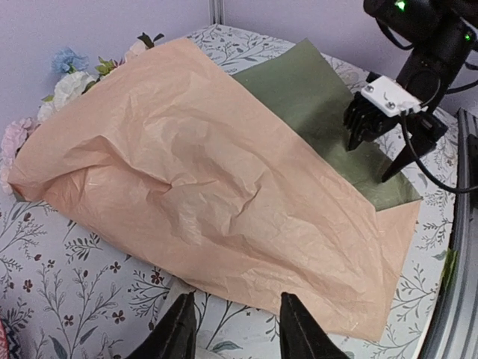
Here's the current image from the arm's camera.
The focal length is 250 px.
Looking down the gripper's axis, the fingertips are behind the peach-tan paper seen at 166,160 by 157 mm.
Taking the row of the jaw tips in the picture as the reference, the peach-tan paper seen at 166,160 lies above it.
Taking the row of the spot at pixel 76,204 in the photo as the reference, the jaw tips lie below it.
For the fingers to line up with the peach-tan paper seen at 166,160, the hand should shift 67 mm left.
